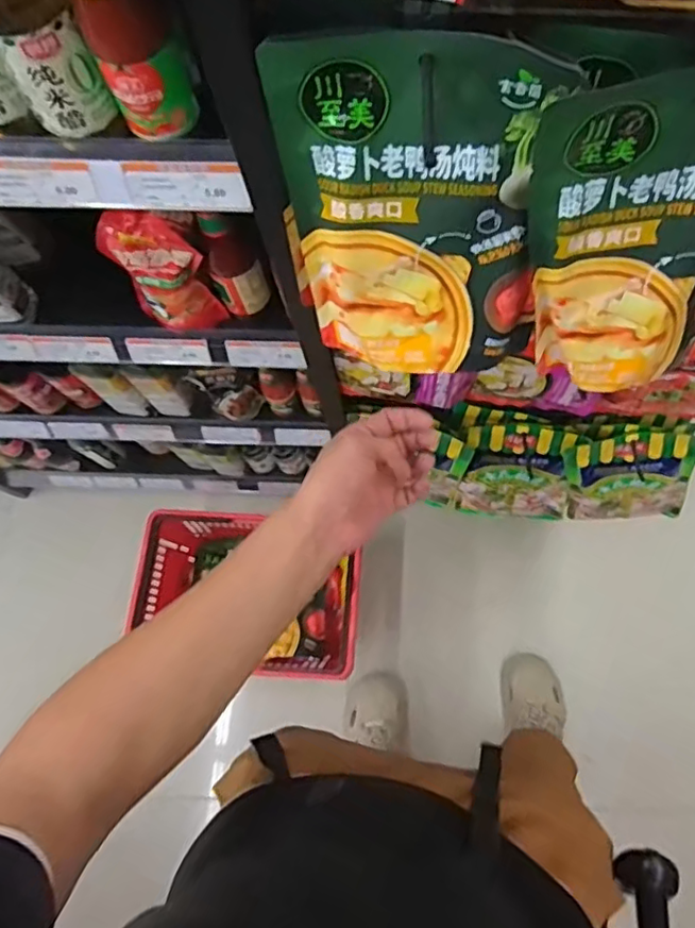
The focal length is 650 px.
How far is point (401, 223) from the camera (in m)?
0.436
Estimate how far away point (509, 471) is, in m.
0.975
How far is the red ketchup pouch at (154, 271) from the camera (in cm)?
67.0
